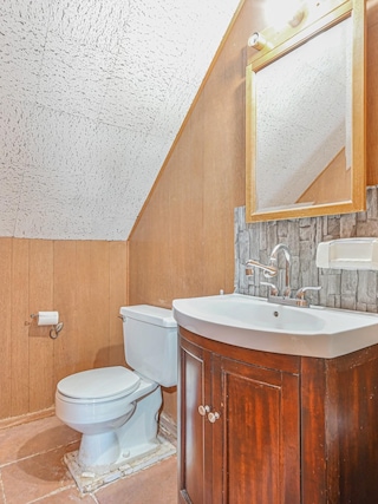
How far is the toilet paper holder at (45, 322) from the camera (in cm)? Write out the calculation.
Opposite edges: (30, 314), (60, 334)
True size ≈ 23.2 cm
Apparent size = √((60 − 30)² + (334 − 314)²) = 36 px
Focal length ≈ 330 px
Depth = focal length × true size / apparent size = 330 × 23.2 / 36 = 212.7 cm
